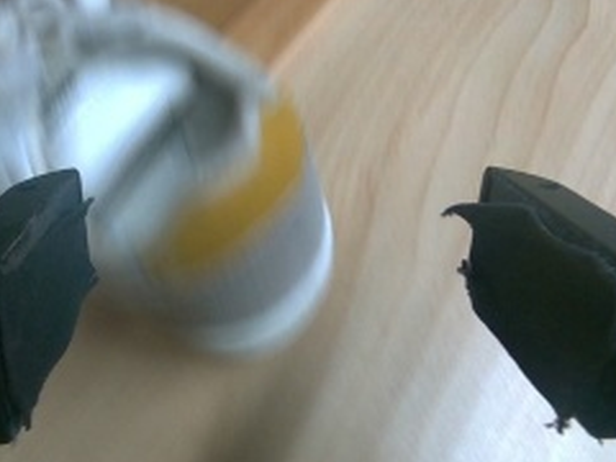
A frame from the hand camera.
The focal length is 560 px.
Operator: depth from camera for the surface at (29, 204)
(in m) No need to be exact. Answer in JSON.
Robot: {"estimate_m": 0.09}
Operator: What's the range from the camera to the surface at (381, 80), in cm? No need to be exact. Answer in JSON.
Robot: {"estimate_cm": 21}
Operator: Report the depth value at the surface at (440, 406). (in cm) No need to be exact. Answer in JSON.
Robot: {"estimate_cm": 17}
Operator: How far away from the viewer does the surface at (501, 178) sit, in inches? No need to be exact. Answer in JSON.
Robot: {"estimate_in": 4}
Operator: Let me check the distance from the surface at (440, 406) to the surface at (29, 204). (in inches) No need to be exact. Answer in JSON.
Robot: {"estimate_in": 5}
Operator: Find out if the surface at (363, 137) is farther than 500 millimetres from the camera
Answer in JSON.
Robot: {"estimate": false}
